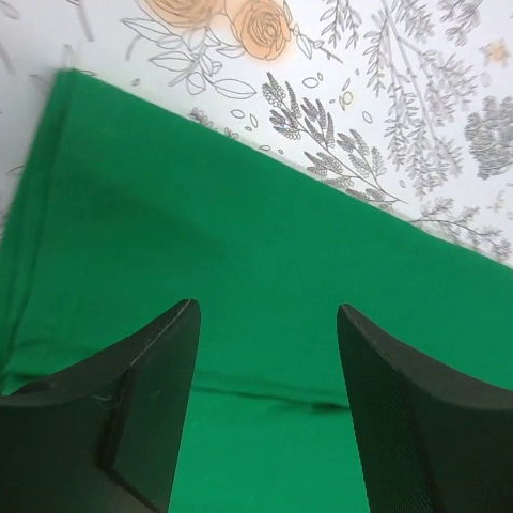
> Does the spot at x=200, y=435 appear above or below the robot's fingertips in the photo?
below
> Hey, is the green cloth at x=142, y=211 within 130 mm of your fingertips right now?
yes
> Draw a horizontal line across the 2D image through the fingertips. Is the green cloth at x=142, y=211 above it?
yes
